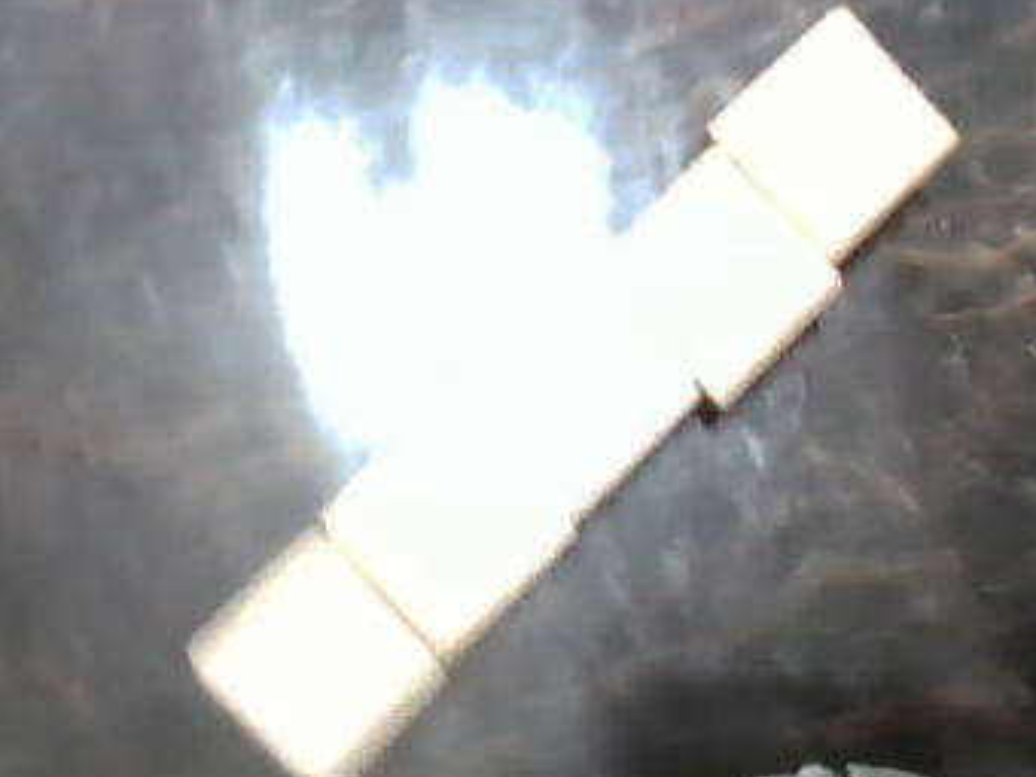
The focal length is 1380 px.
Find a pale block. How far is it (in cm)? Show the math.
Location: (836, 132)
Endpoints: (771, 64), (901, 201)
Apparent span = √((901 - 771)² + (201 - 64)²) = 189 px
Physical span ≈ 5.0 cm
Depth = focal length × physical span / apparent span = 1380 × 5.0 / 189 = 36.5 cm
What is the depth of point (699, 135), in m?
0.419
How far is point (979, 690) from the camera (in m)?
0.428
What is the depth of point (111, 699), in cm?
41.6
